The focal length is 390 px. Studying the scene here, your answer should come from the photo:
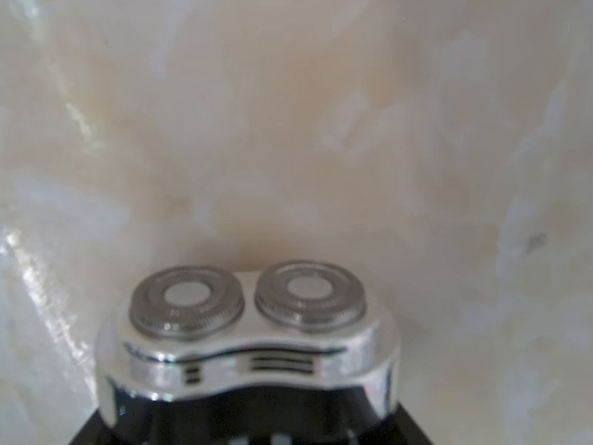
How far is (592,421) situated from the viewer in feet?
0.444

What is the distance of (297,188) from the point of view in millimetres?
88

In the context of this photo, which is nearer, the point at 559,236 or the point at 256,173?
the point at 256,173

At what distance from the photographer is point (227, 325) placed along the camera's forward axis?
6.5 cm

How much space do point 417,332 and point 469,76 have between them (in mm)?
61

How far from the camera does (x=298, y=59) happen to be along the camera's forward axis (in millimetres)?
79

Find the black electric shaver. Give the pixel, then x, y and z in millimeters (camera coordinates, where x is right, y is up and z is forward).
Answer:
[246,333], at (-9, -17, 64)

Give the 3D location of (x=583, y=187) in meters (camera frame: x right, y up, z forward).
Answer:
(0.071, 0.009, 0.105)

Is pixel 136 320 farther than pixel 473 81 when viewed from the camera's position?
No

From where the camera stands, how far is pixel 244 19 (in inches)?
2.91

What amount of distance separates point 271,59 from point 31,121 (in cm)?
5.0

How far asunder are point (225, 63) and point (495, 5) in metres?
0.059

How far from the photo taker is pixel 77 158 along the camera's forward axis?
7.5cm

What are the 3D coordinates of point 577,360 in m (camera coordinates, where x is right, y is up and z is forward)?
(0.080, -0.037, 0.125)

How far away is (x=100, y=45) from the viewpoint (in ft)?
0.227

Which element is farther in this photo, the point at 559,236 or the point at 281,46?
the point at 559,236

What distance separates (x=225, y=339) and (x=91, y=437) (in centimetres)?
2.7

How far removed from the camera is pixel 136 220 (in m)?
0.082
